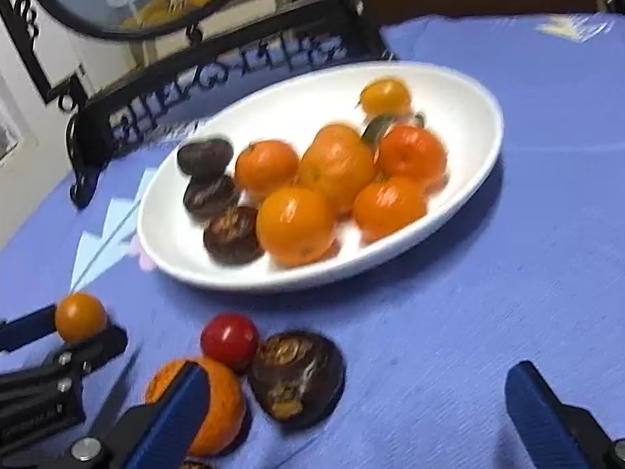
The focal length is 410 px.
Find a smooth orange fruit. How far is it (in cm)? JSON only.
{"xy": [80, 317], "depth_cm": 21.2}
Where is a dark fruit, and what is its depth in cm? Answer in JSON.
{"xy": [298, 376], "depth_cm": 15.9}
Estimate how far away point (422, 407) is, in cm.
15.8
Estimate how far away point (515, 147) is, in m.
0.267
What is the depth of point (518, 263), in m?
0.197
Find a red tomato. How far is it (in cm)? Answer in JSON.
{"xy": [229, 337], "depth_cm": 17.9}
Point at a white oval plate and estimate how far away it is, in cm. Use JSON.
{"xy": [465, 94], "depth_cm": 27.5}
